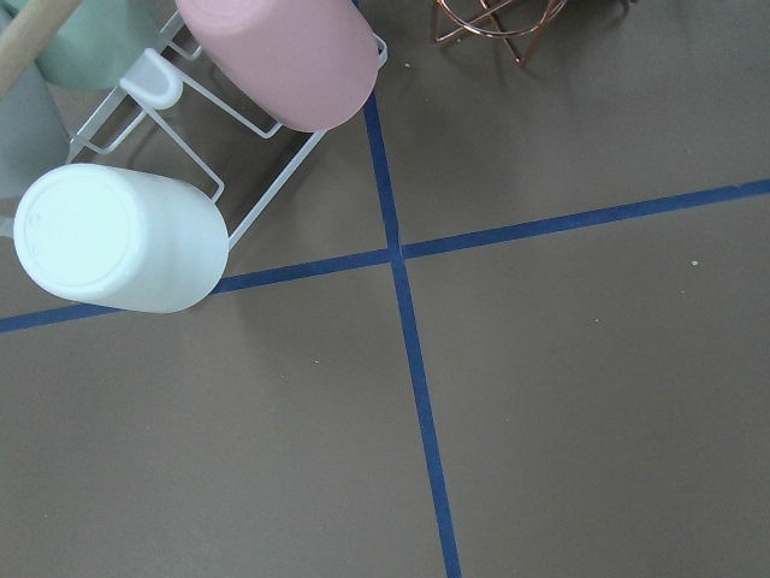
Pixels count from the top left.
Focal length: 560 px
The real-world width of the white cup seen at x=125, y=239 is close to 60 millimetres.
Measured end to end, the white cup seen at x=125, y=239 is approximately 97 millimetres.
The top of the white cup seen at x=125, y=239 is 159 millimetres above the table.
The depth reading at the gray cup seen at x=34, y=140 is 293 millimetres.
